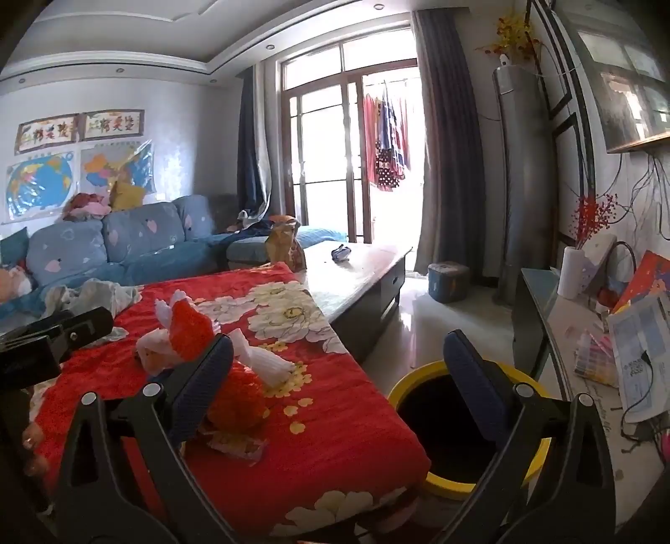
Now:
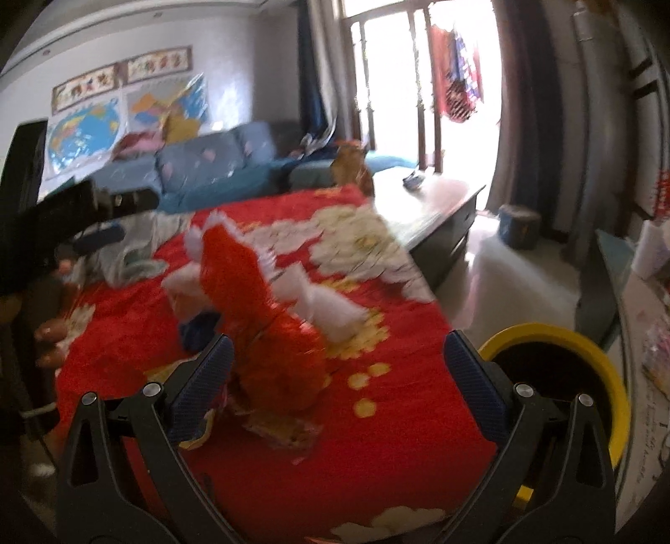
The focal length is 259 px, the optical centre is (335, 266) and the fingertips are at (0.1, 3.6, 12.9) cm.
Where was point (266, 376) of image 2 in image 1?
[224, 403]
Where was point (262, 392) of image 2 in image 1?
[221, 417]
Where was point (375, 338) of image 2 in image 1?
[301, 382]
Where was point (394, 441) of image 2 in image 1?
[323, 446]
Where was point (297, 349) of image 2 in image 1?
[244, 383]
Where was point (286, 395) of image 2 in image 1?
[238, 418]
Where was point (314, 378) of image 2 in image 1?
[258, 404]
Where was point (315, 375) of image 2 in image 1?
[258, 401]
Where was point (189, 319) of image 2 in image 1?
[157, 372]
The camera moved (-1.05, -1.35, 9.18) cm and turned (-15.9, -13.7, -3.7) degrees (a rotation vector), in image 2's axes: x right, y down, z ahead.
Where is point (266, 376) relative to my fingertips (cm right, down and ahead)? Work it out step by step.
Match in image 1: (224, 403)
Lens distortion: too large to triangulate
Depth by eye ≈ 16.4 cm
Right of the camera ≈ -4.8 cm
Down from the camera ≈ 7.6 cm
Offset = (right, down, depth) − fingertips = (-4.8, 7.6, 16.4) − (0.1, 3.6, 12.9) = (-4.9, 4.0, 3.5) cm
Between the fingers? no
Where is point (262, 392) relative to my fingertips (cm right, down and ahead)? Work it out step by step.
Match in image 1: (221, 417)
Lens distortion: too large to triangulate
Depth by eye ≈ 16.4 cm
Right of the camera ≈ -5.2 cm
Down from the camera ≈ 9.0 cm
Offset = (right, down, depth) − fingertips = (-5.2, 9.0, 16.4) − (0.1, 3.6, 12.9) = (-5.3, 5.4, 3.5) cm
Between the fingers? no
